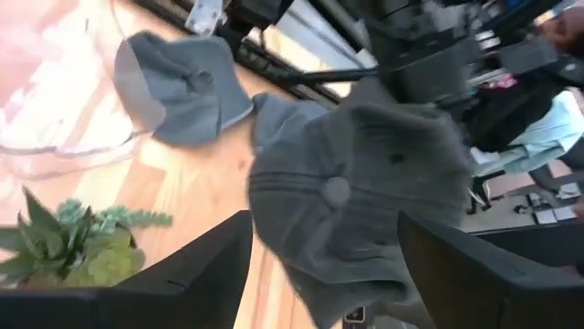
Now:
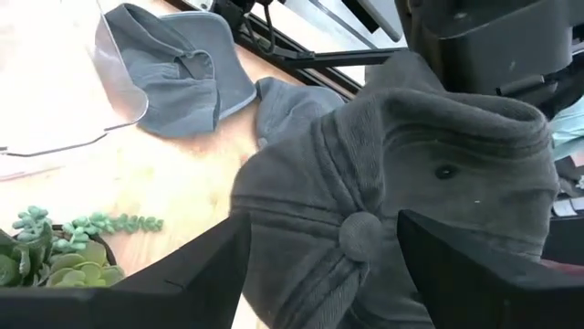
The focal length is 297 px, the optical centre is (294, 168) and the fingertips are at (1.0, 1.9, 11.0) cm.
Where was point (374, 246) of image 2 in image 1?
[343, 197]
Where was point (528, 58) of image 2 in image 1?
[442, 84]
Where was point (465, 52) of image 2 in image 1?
[405, 79]
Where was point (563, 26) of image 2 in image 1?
[459, 65]
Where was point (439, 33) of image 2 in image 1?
[390, 66]
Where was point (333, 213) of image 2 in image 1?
[317, 178]
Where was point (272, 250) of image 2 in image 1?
[277, 205]
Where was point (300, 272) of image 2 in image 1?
[296, 217]
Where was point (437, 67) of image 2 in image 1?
[391, 87]
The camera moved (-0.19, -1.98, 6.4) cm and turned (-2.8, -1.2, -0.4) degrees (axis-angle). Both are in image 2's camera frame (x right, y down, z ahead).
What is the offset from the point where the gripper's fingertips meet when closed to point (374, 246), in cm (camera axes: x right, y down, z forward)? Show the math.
In image 1: (343, 197)
Lens distortion: small
Without the rotation = (343, 197) rotated by (2.8, 1.2, 0.4) degrees = (349, 183)
Parallax in y = 183 - 246 = -63 px
Pixels from centre = 183 - 168 = 15 px
Depth = (focal length * move down - pixels from centre * move ahead) / parallax = (297 * (-1.98) - 15 * 6.4) / (-63) = (-588.06 - 96) / (-63) = -684.06 / (-63) = 10.9 cm
Right of the camera = (x - centre x) * depth / focal length = (374 - 294) * 10.9 / 297 = 2.9 cm
Down from the camera = (y - centre y) * depth / focal length = (246 - 168) * 10.9 / 297 = 2.9 cm
Offset = (right, down, depth) - fingertips = (2.9, 2.9, 10.9) - (1.0, 1.9, 11.0) = (1.9, 1.0, -0.1) cm
If I closed now, would that point be between the fingertips? yes
